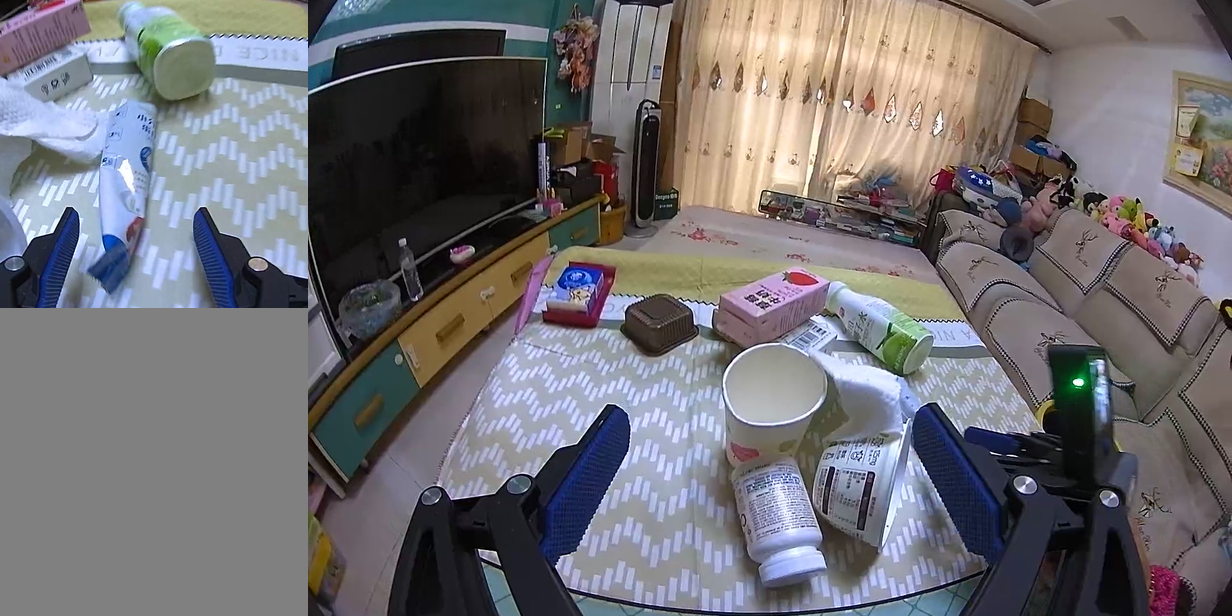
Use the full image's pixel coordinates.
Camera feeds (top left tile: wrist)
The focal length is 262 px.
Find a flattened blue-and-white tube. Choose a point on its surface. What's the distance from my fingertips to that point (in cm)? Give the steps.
Where the fingertips would meet: pixel (137, 221), depth: about 12.9 cm
Flattened blue-and-white tube: pixel (127, 184), depth: about 13.2 cm
Forward = object depth - fingertip depth = 13.2 - 12.9 = 0.3 cm
Right of the fingertips: about -0.5 cm
Down from the fingertips: about -1.8 cm
Total distance = sqrt(forward^2 + right^2 + down^2) = sqrt(0.3^2 + (-0.5)^2 + (-1.8)^2) = 1.9 cm
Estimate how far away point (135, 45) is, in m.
0.206
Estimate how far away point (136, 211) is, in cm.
12.3
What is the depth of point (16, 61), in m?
0.222
